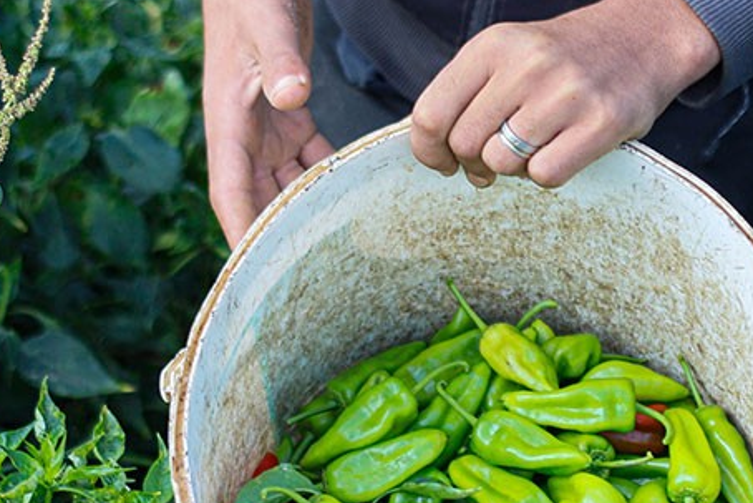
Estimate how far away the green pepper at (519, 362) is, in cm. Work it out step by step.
Edge pixels: (481, 334), (559, 386)
Real size ~ 13.3 cm
Size in pixels = sqrt((559 - 481)**2 + (386 - 334)**2) = 94 px
Focal length ~ 1630 px
Distance from the camera = focal length * real size / size in pixels = 1630 * 13.3 / 94 = 230.6 cm
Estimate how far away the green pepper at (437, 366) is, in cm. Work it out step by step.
Edge pixels: (403, 383), (478, 335)
Real size ~ 13.0 cm
Size in pixels = sqrt((478 - 403)**2 + (383 - 335)**2) = 89 px
Distance from the camera = focal length * real size / size in pixels = 1630 * 13.0 / 89 = 238.1 cm
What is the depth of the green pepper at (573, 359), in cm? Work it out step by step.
Edge pixels: (551, 363), (602, 343)
Real size ~ 7.8 cm
Size in pixels = sqrt((602 - 551)**2 + (363 - 343)**2) = 55 px
Distance from the camera = focal length * real size / size in pixels = 1630 * 7.8 / 55 = 231.2 cm
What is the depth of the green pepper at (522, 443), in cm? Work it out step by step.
Edge pixels: (474, 421), (587, 468)
Real size ~ 16.9 cm
Size in pixels = sqrt((587 - 474)**2 + (468 - 421)**2) = 122 px
Distance from the camera = focal length * real size / size in pixels = 1630 * 16.9 / 122 = 225.8 cm
